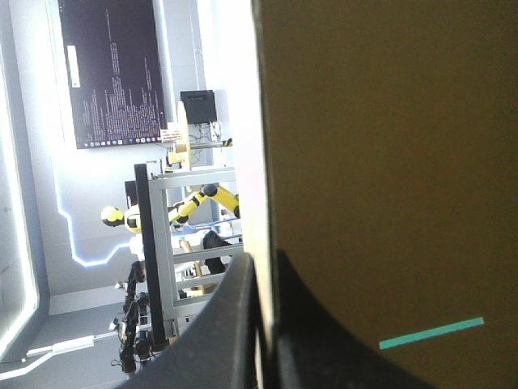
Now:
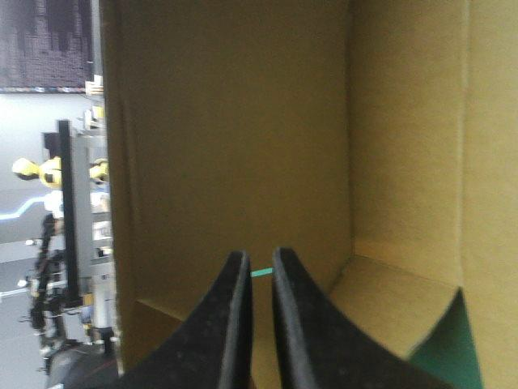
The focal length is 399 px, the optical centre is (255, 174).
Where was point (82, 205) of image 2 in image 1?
[163, 247]
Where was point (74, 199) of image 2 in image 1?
[154, 240]
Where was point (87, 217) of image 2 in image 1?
[168, 258]
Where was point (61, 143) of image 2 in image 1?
[139, 185]
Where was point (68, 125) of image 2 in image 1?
[144, 168]
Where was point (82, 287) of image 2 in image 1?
[168, 329]
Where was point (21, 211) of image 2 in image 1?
[109, 257]
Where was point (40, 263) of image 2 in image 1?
[128, 306]
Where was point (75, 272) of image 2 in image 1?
[160, 314]
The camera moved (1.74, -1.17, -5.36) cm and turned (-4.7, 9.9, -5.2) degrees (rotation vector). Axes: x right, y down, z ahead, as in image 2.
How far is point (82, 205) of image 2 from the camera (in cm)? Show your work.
In image 1: (163, 247)
Lens distortion: small
Without the rotation = (163, 247) rotated by (4.7, -9.9, 5.2) degrees = (83, 205)
Shift in x = 83 − 82 = 1 px, too small to triangulate
Depth by eye ≈ 180.7 cm
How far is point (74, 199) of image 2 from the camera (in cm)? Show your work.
In image 1: (154, 240)
Lens distortion: small
Without the rotation = (154, 240) rotated by (4.7, -9.9, 5.2) degrees = (73, 197)
Shift in y = 197 − 199 = -2 px, too small to triangulate
Depth by eye ≈ 177.6 cm
